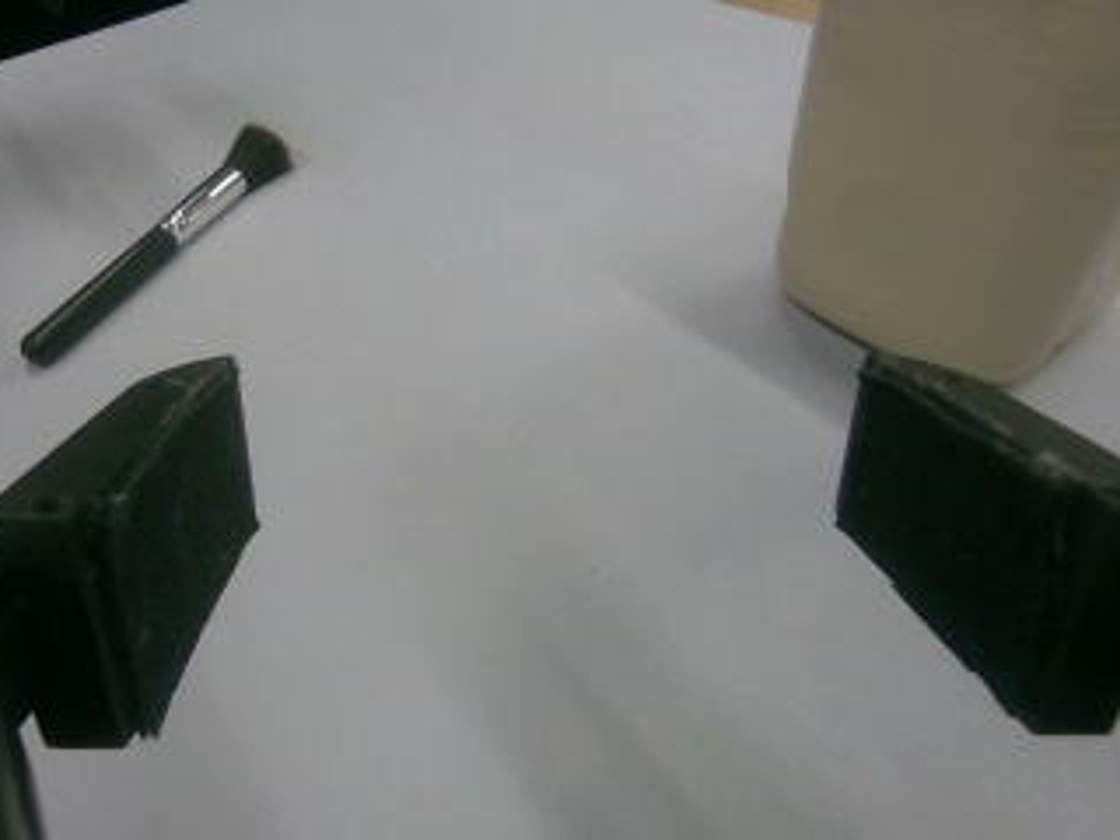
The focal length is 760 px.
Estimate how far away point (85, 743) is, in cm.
7.1
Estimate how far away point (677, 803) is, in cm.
14.9
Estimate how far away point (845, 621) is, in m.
0.170
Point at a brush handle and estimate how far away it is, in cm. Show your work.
Position in the image: (134, 267)
Endpoints: (28, 358), (172, 235)
Size in pixels = √((172 - 28)² + (358 - 235)²) = 189 px
Physical size ≈ 7.4 cm
Depth = focal length × physical size / size in pixels = 760 × 7.4 / 189 = 29.8 cm
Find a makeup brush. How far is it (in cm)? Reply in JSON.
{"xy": [260, 159], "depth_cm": 33.6}
